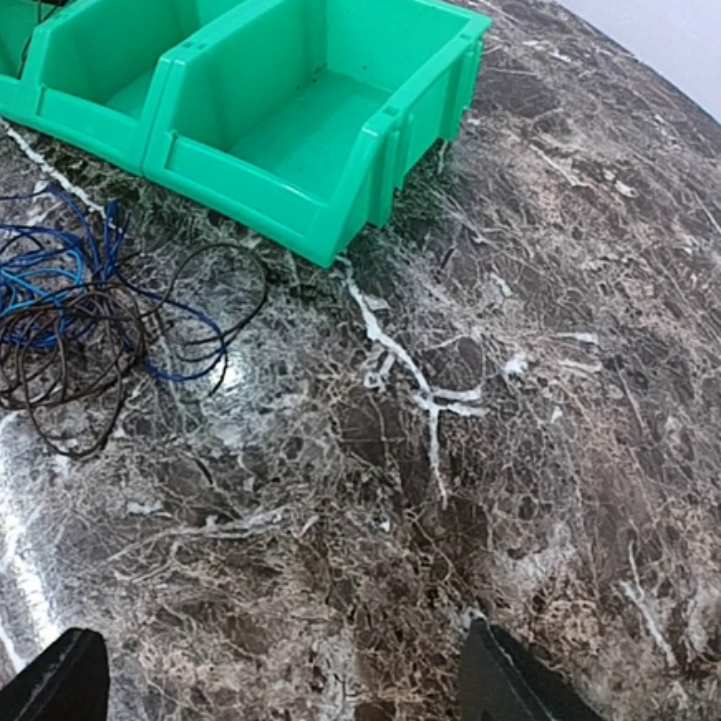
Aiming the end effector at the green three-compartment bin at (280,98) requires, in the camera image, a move up.
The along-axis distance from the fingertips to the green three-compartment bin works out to 12.7 inches.
